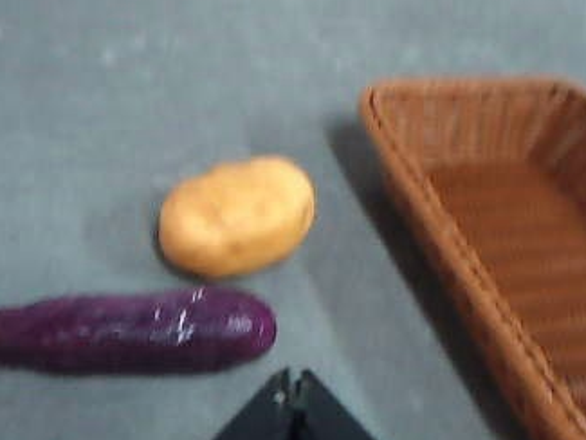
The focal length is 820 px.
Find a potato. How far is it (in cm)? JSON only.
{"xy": [237, 217], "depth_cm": 43.0}
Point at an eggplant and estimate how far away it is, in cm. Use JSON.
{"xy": [184, 329], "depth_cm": 38.8}
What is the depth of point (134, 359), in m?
0.386
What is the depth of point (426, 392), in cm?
44.3
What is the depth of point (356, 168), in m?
0.570
